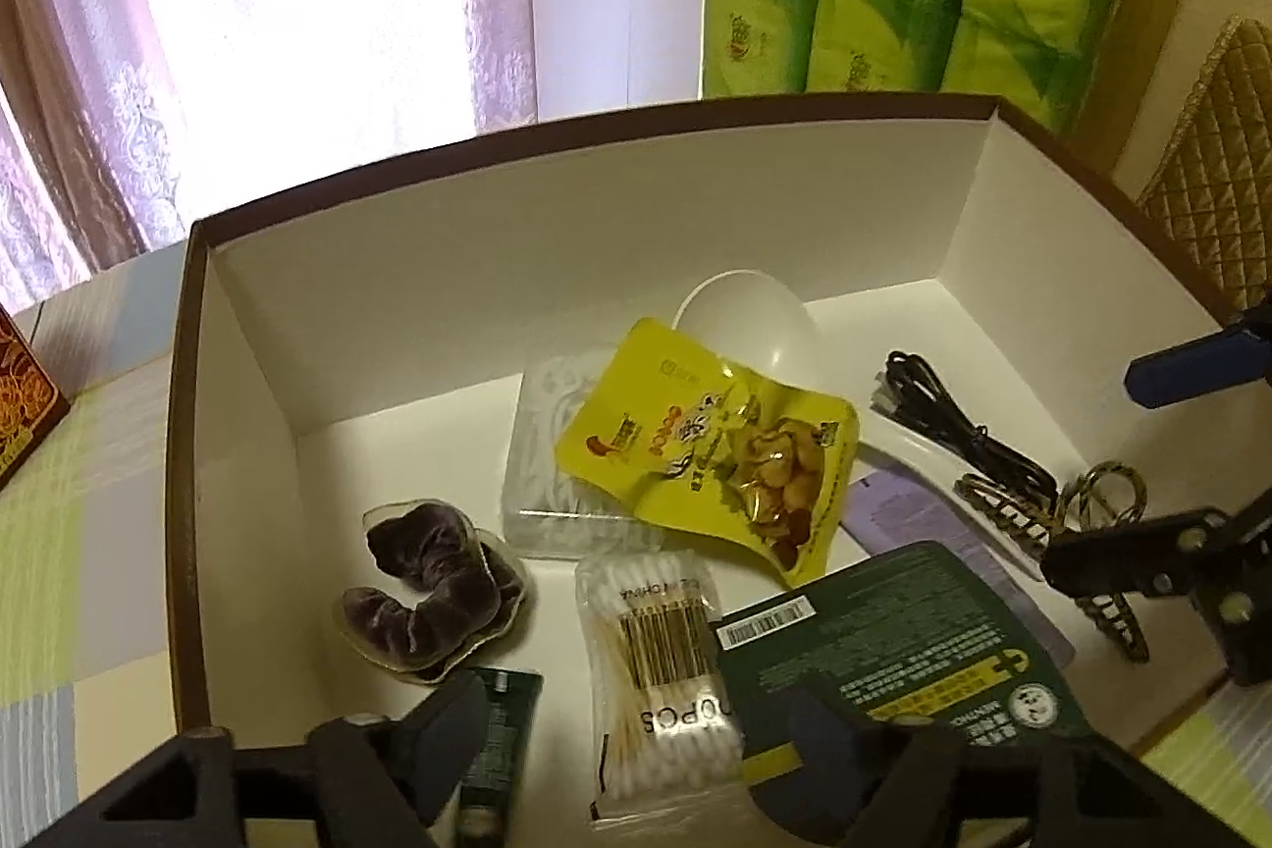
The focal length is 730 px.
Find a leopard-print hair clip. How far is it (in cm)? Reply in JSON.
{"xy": [1098, 510], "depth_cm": 26.0}
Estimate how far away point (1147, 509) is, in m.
0.267
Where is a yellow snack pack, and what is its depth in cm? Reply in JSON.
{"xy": [712, 452], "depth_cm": 24.9}
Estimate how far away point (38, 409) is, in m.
0.276
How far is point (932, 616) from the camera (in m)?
0.209
